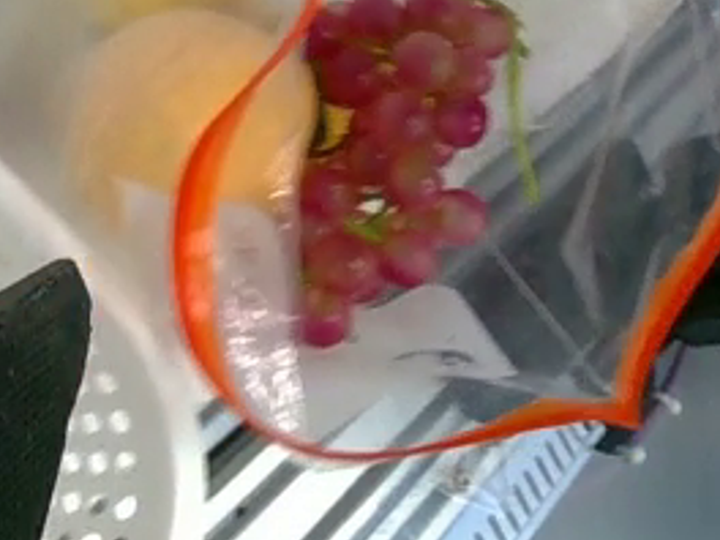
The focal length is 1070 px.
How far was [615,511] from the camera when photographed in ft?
1.85

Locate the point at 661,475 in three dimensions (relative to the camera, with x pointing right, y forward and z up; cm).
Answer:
(16.6, 59.5, -11.2)

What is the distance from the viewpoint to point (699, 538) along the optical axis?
24.08 inches

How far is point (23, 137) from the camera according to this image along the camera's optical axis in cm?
36.7

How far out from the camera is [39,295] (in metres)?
0.13

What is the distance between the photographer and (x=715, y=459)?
63.4 centimetres

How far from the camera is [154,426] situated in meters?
0.30

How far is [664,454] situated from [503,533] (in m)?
0.14

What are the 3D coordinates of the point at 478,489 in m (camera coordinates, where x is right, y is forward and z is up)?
(0.054, 0.499, -0.098)

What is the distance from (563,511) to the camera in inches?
21.13

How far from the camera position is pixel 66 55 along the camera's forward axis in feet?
1.25
